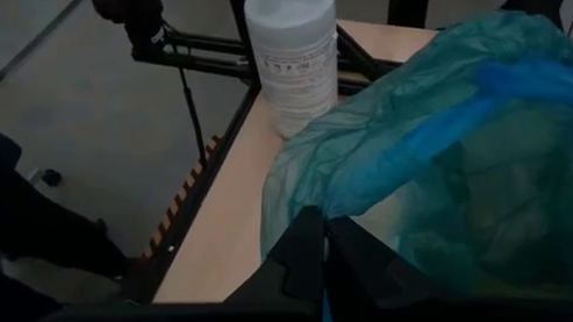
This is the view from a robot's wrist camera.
The distance from the camera to point x=162, y=40 minus the distance to point x=212, y=228 comes out to 24 centimetres.
In this image, the depth of point x=227, y=51 is roughly 74 centimetres.
The direct distance between point x=255, y=4 and point x=227, y=51 works out to 31 centimetres.
